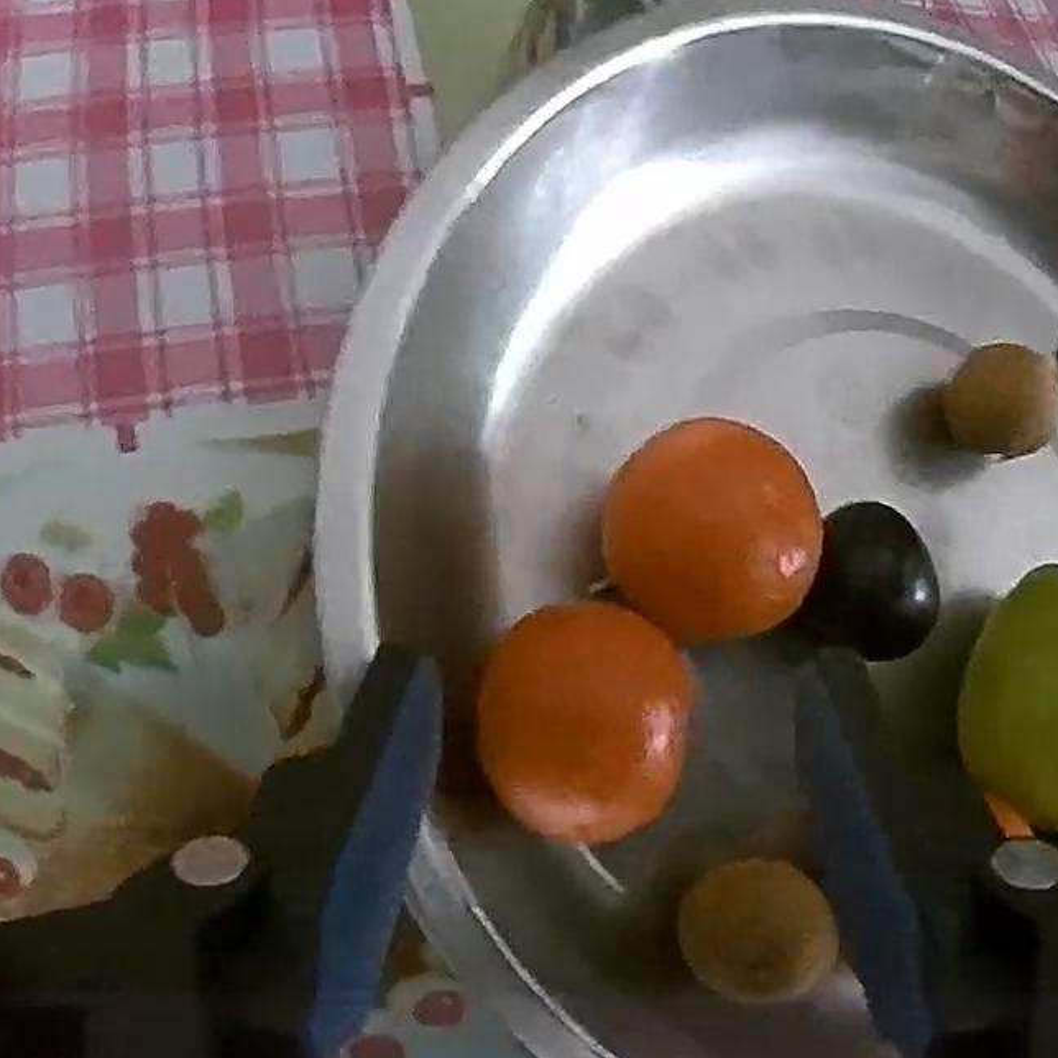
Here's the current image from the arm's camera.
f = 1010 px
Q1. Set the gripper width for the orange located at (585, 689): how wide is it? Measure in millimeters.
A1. 30

